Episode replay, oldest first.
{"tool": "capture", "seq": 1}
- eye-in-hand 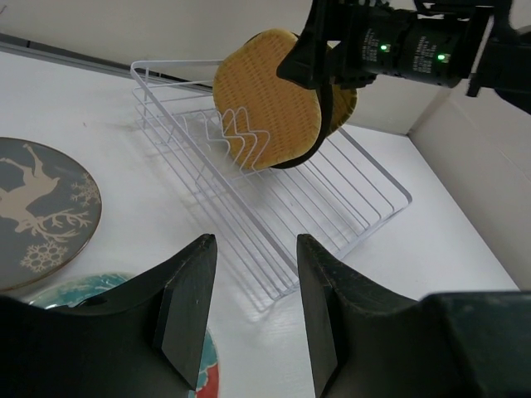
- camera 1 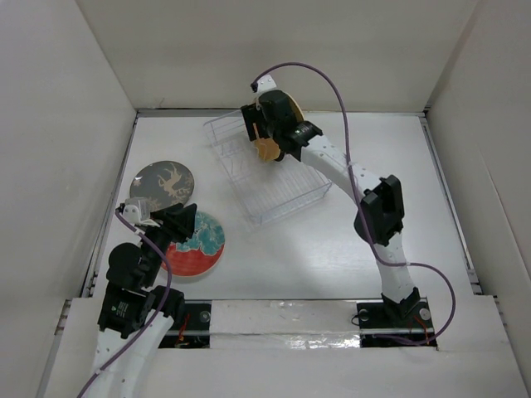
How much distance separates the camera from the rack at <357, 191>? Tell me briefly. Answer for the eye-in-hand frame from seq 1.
The rack at <357, 191> is at a depth of 69.5 centimetres.
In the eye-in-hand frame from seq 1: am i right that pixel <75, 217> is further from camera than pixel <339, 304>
Yes.
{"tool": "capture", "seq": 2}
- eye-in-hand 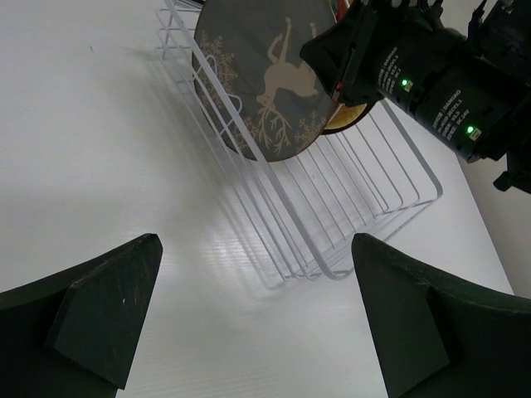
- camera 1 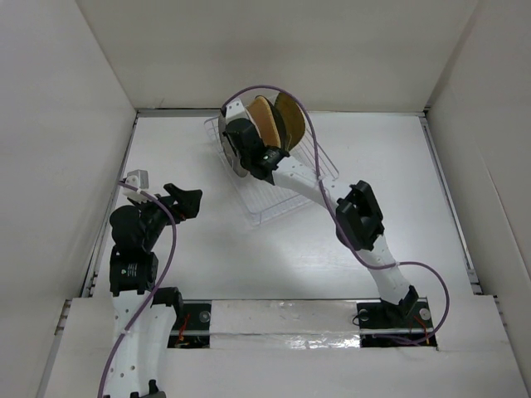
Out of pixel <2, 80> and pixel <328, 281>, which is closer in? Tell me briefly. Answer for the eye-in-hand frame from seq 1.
Comparing pixel <2, 80> with pixel <328, 281>, the nearer to the camera is pixel <328, 281>.
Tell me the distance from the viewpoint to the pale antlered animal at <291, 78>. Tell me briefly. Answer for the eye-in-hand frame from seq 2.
Along the camera's viewing axis, the pale antlered animal at <291, 78> is 35.4 centimetres out.
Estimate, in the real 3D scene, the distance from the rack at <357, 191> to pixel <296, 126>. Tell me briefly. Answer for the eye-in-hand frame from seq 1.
distance from the rack at <357, 191> to pixel <296, 126> is roughly 26.7 centimetres
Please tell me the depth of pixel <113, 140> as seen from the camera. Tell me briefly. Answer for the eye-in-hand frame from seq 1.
The depth of pixel <113, 140> is 50.1 centimetres.
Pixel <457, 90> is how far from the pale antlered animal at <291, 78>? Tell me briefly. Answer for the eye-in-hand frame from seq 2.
Pixel <457, 90> lies at a distance from the pale antlered animal at <291, 78> of about 18.6 centimetres.
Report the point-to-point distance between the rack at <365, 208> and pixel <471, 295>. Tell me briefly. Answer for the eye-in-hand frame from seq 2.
The rack at <365, 208> and pixel <471, 295> sit about 51.4 centimetres from each other.
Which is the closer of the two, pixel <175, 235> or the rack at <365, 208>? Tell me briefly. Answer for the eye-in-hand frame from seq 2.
Between pixel <175, 235> and the rack at <365, 208>, the one closer to the camera is pixel <175, 235>.
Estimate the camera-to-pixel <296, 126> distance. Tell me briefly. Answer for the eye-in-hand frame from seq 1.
The estimated depth of pixel <296, 126> from the camera is 49.1 centimetres.
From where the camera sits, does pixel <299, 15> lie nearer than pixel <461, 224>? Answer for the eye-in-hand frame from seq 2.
Yes.
